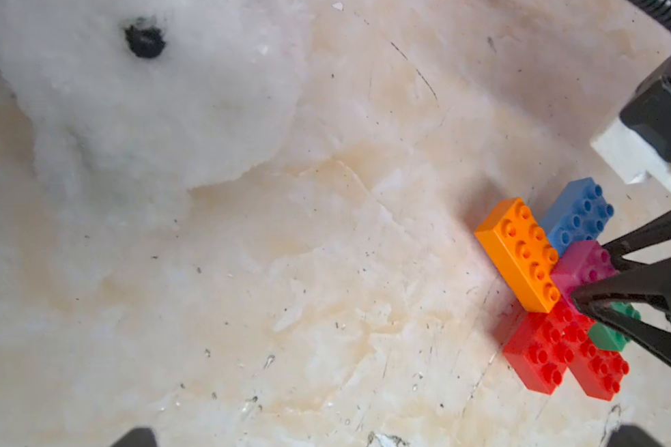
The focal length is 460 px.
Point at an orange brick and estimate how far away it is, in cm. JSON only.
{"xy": [512, 239], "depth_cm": 28.4}
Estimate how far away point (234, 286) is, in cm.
23.5
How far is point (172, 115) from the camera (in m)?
0.164
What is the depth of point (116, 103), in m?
0.158
